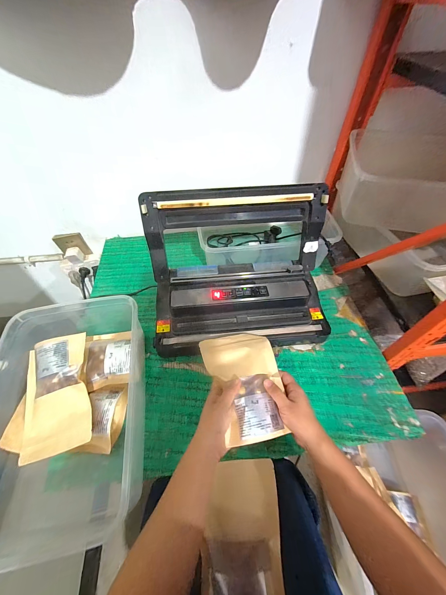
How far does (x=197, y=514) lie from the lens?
0.322 metres

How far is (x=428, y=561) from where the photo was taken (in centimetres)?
27.2

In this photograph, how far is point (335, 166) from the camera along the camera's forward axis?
652mm

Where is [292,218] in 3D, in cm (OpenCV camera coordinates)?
(15.5, -17.6, 52.8)

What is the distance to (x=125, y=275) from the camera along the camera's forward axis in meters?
0.688

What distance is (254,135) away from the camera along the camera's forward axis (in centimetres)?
60.5

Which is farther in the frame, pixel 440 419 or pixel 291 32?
pixel 440 419

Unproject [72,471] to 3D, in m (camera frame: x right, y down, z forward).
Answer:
(-0.263, 0.303, 0.412)

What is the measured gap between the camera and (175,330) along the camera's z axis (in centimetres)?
52.6

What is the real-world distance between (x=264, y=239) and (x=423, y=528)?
3.170 ft

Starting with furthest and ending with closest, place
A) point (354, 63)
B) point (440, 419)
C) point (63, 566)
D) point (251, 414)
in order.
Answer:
point (440, 419) > point (63, 566) > point (354, 63) > point (251, 414)

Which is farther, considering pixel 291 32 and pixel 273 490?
pixel 291 32

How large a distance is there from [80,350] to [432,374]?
1.019 metres

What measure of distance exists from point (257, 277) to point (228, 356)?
0.669 feet

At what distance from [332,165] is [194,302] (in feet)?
1.804

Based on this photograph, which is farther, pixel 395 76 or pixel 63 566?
pixel 63 566

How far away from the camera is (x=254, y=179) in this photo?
0.702 meters

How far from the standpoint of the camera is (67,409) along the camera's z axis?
0.416 m

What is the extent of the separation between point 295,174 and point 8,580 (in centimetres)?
117.0

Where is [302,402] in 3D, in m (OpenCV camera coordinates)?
(0.132, 0.175, 0.394)

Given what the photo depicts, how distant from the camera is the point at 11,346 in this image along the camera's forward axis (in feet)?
1.457

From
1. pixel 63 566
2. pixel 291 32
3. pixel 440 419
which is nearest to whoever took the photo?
pixel 291 32

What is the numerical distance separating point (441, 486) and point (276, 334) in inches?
26.17
